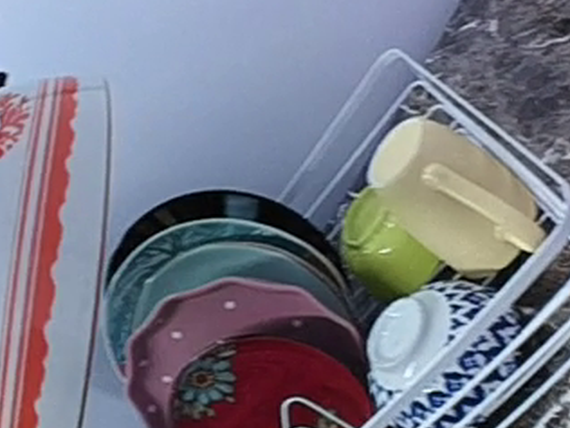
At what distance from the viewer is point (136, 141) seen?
70.2cm

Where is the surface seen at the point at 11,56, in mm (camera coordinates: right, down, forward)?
(-304, -179, 633)

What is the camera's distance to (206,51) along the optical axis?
0.69 meters

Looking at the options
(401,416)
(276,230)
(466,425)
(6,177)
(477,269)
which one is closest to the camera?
(6,177)

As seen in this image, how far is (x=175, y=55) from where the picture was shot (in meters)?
0.69

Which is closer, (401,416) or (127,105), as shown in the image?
(401,416)

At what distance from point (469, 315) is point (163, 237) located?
0.24 meters

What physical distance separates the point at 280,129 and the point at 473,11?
0.27 metres

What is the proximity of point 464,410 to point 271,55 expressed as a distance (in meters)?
0.49

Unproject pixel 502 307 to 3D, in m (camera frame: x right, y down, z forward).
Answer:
(0.103, 0.043, 0.279)

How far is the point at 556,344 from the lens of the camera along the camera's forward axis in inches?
14.15

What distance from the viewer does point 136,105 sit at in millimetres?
690

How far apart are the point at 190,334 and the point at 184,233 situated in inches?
3.23

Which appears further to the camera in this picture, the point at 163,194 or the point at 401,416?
the point at 163,194

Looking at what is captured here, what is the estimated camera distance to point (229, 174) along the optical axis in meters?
0.74

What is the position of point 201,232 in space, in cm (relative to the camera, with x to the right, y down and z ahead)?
(-6.6, 1.4, 48.1)

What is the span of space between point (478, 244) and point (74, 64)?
48.3 centimetres

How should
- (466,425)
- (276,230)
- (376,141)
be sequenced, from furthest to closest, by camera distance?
(376,141)
(276,230)
(466,425)

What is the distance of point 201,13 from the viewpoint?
2.231ft

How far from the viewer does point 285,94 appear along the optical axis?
73.5cm

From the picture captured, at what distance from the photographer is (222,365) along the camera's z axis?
0.45m

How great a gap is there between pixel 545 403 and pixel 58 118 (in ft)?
1.12
